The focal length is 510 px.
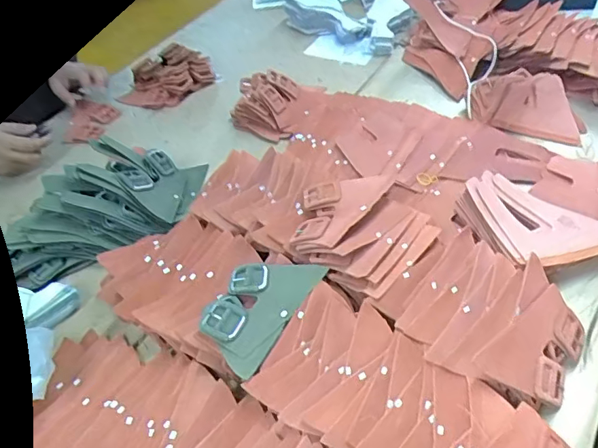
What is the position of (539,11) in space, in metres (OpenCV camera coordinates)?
(0.474, -0.419, 1.007)

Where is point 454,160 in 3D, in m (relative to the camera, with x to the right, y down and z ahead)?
(0.254, -0.103, 0.832)

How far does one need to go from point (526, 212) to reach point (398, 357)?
303 mm

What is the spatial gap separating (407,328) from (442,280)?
8.5cm

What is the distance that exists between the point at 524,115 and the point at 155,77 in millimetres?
693

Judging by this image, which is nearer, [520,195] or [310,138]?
[520,195]

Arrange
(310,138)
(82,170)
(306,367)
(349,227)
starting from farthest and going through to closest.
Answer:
(310,138) → (82,170) → (349,227) → (306,367)

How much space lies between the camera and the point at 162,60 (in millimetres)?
1025

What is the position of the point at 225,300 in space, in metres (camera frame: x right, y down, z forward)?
(-0.088, 0.092, 0.612)

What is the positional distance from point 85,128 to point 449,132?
0.663m

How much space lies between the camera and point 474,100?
902mm

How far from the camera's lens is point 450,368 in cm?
56.0

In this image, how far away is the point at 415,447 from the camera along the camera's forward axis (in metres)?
0.506

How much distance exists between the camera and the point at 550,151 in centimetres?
84.2

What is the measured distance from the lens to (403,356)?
0.566 meters

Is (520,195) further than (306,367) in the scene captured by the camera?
Yes

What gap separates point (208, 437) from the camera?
537 millimetres

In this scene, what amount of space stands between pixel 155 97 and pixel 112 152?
10.92 inches

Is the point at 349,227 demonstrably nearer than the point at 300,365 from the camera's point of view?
No

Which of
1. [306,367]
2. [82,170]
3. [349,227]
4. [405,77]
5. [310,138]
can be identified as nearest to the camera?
[306,367]

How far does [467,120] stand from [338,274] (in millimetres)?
433

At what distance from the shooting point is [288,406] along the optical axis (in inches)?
20.84

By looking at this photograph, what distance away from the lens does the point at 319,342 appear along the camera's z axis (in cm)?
57.5
